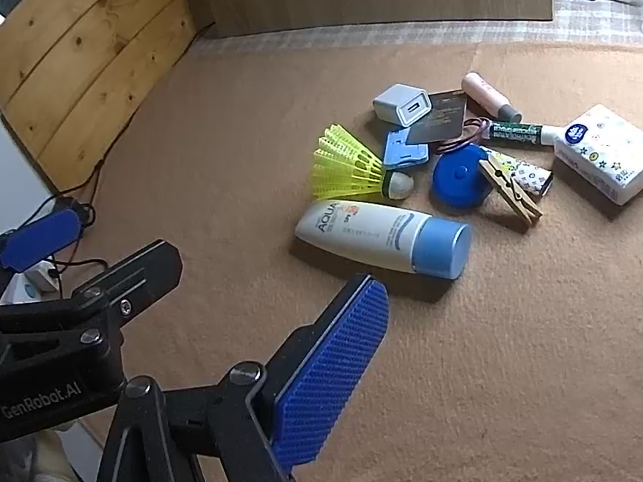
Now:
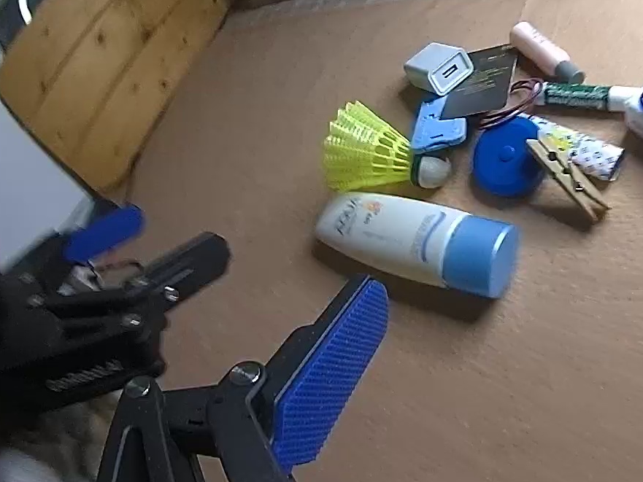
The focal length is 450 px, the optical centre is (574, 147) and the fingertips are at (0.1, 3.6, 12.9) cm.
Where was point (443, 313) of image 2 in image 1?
[409, 297]
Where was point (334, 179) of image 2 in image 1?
[316, 187]
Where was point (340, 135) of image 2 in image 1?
[327, 149]
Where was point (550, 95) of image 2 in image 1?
[495, 131]
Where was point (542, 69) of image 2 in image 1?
[488, 111]
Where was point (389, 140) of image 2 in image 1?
[365, 157]
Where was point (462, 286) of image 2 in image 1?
[428, 271]
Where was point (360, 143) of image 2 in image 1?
[343, 157]
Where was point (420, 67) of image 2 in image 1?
[389, 102]
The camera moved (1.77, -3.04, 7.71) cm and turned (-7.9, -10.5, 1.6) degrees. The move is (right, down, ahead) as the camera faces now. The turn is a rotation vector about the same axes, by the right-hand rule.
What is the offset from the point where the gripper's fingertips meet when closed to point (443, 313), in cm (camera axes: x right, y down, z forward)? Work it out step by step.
Match in image 1: (409, 297)
Lens distortion: noticeable, but triangulation still works here
With the camera's turn undone = (409, 297) rotated by (7.9, 10.5, -1.6) degrees = (505, 228)
Disparity in y = 228 - 313 = -85 px
Pixels from centre = 228 - 147 = 81 px
Depth = (focal length * move down - pixels from centre * move ahead) / disparity = (450 * (-3.04) - 81 * 7.71) / (-85) = (-1368 - 624.51) / (-85) = -1992.51 / (-85) = 23.4 cm
Right of the camera ≈ -7.4 cm
Down from the camera ≈ 9.4 cm
From the fingertips = (right, down, depth) - fingertips = (-7.4, 9.4, 23.4) - (0.1, 3.6, 12.9) = (-7.5, 5.8, 10.5) cm
If I closed now, would that point be between the fingertips? no
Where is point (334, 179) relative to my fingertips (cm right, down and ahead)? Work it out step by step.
Match in image 1: (316, 187)
Lens distortion: too large to triangulate
Depth ≈ 26.4 cm
Right of the camera ≈ -15.7 cm
Down from the camera ≈ 2.0 cm
From the fingertips = (right, down, depth) - fingertips = (-15.7, 2.0, 26.4) - (0.1, 3.6, 12.9) = (-15.8, -1.6, 13.5) cm
If I closed now, would that point be between the fingertips? no
